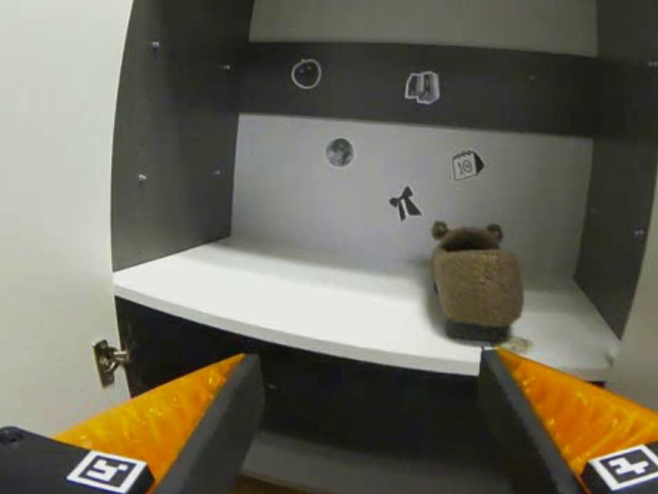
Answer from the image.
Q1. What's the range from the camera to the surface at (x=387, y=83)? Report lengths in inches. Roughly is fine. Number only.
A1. 22

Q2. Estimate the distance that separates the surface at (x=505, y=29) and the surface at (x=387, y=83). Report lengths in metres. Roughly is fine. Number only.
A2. 0.18

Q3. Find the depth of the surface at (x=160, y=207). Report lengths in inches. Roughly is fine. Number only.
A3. 20

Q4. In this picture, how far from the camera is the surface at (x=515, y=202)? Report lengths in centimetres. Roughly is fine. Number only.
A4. 54

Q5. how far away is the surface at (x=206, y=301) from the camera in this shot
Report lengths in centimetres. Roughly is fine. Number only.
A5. 41

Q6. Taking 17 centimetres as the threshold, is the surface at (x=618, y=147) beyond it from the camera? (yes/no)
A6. yes

